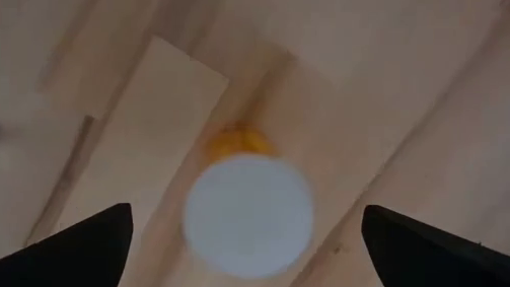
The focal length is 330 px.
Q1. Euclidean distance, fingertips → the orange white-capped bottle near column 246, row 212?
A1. 0.4 cm in a straight line.

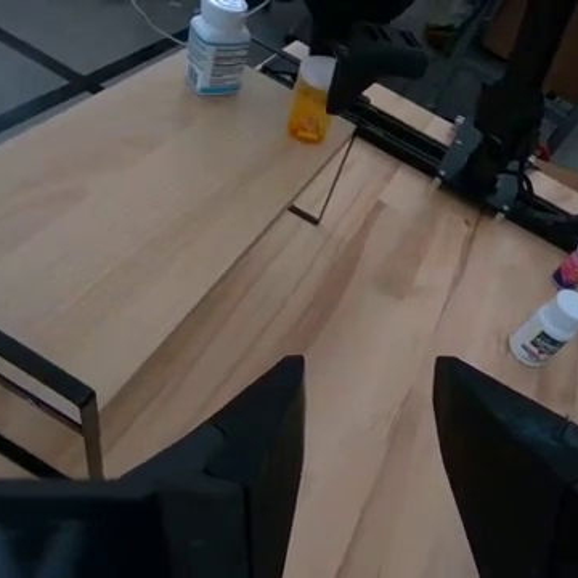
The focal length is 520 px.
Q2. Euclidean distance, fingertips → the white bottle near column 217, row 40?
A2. 44.1 cm in a straight line.

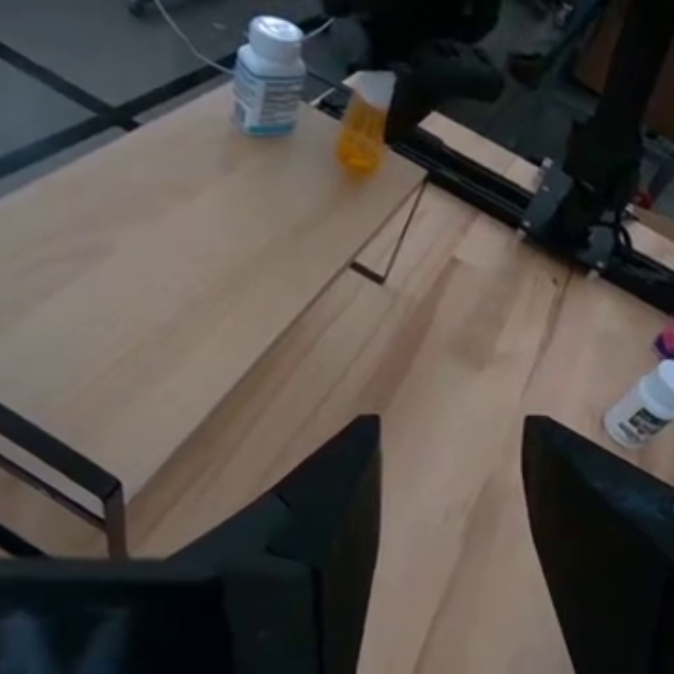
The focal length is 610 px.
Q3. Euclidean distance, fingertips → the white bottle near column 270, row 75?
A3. 44.3 cm in a straight line.

